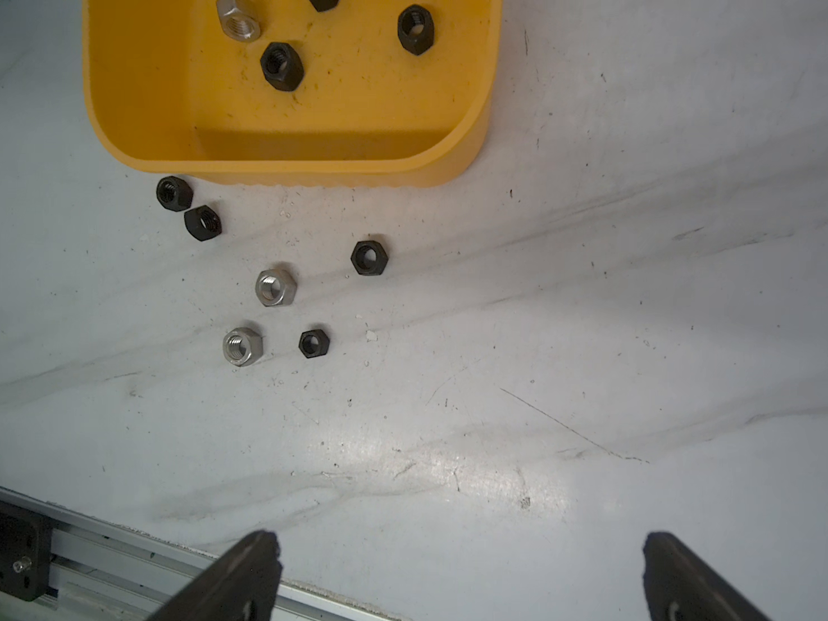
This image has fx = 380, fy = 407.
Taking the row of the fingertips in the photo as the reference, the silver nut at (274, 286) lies above it.
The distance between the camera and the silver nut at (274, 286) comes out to 273 millimetres.
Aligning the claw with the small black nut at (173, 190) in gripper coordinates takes 219 millimetres left and 54 millimetres up.
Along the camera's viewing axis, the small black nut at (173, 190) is 283 millimetres out.
